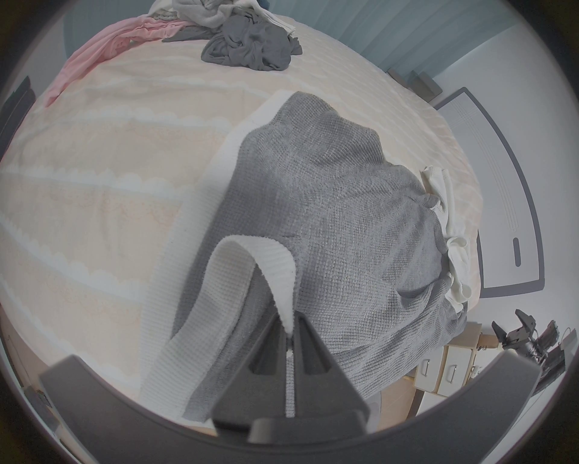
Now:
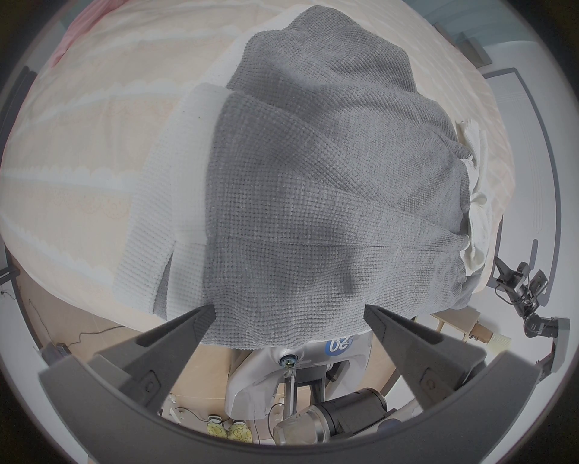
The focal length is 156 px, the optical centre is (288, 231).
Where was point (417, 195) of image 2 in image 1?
[398, 261]
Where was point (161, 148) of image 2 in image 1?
[166, 260]
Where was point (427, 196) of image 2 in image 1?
[406, 257]
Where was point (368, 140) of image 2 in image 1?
[352, 229]
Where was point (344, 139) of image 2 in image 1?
[332, 235]
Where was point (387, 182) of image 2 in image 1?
[371, 261]
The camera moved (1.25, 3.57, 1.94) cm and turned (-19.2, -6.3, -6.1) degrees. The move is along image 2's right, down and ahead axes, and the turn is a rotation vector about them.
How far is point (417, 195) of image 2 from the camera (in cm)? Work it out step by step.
Match in image 1: (398, 261)
Lens distortion: too large to triangulate
Depth by eye ≈ 13.6 cm
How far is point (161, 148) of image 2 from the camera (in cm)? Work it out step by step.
Match in image 1: (166, 260)
Lens distortion: too large to triangulate
Depth by eye ≈ 8.1 cm
